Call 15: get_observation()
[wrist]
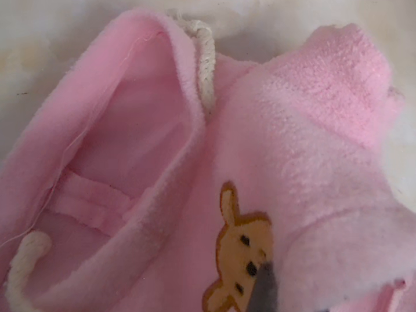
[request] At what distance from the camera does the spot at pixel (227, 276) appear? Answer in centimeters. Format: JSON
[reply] {"answer_cm": 11.6}
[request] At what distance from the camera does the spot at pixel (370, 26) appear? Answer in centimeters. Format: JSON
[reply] {"answer_cm": 20.0}
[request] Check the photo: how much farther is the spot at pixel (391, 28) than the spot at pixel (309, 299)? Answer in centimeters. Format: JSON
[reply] {"answer_cm": 12.3}
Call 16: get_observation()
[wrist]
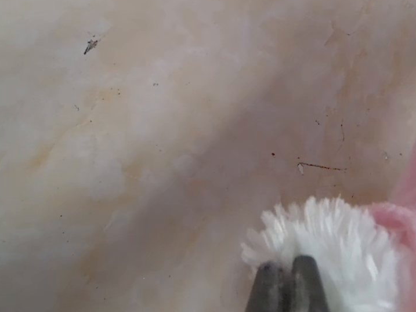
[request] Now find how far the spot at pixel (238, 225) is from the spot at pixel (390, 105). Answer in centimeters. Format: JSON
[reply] {"answer_cm": 14.4}
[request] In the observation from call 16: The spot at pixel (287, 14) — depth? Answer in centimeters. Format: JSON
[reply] {"answer_cm": 31.7}
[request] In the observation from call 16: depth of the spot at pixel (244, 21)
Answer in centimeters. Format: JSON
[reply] {"answer_cm": 31.4}
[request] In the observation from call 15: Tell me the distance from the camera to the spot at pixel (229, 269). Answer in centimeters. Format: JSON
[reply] {"answer_cm": 11.6}
